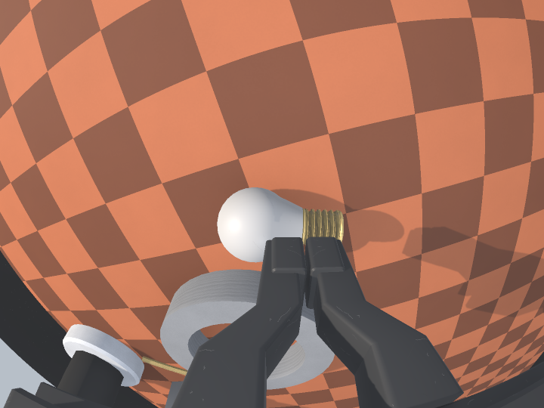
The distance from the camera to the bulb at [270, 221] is 103 millimeters.
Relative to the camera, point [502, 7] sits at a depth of 73 millimeters.
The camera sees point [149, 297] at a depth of 169 millimeters.
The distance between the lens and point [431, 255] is 143 millimeters.
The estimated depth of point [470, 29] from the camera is 83 millimeters.
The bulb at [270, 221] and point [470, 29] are 125 millimeters apart.
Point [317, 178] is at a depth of 123 millimeters.
